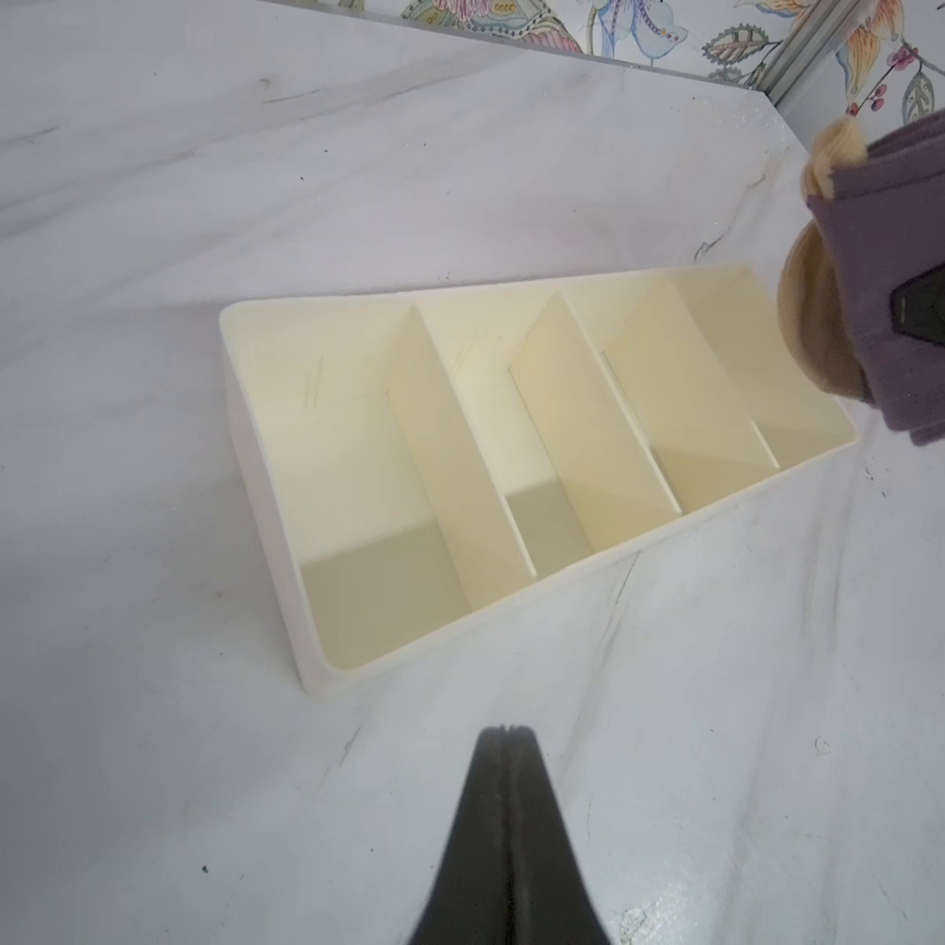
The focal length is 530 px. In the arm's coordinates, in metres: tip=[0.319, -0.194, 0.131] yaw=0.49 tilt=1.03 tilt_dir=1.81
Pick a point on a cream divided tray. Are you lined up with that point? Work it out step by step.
Cream divided tray: at (476, 438)
Spot straight below the gripper: (377, 776)
Gap right in the picture ≈ 0.011 m
Gap up in the picture ≈ 0.097 m
Picture right, in the arm's axes = (cos(yaw), sin(yaw)) = (cos(0.49), sin(0.49)) = (0.882, 0.471)
Picture up, in the arm's axes = (-sin(yaw), cos(yaw)) = (-0.471, 0.882)
Move = gap right · picture right + gap up · picture up = 0.011 · (0.882, 0.471) + 0.097 · (-0.471, 0.882) = (-0.036, 0.091) m
New position = tip + move = (0.319, -0.194) + (-0.036, 0.091) = (0.283, -0.103) m
Length of the move = √((-0.036)² + 0.091²) = 0.098 m
Lined up (within 0.02 m)? 0.098 ≥ 0.02, so no
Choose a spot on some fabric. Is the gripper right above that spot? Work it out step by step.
Fabric: at (943, 191)
Spot straight below the gripper: (377, 776)
Gap right in the picture ≈ 0.134 m
Gap up in the picture ≈ 0.154 m
Picture right, in the arm's axes = (cos(yaw), sin(yaw)) = (cos(0.49), sin(0.49)) = (0.882, 0.471)
Picture up, in the arm's axes = (-sin(yaw), cos(yaw)) = (-0.471, 0.882)
Move = gap right · picture right + gap up · picture up = 0.134 · (0.882, 0.471) + 0.154 · (-0.471, 0.882) = (0.046, 0.199) m
New position = tip + move = (0.319, -0.194) + (0.046, 0.199) = (0.365, 0.005) m
Length of the move = √(0.046² + 0.199²) = 0.204 m
Lined up (within 0.02 m)? 0.204 ≥ 0.02, so no
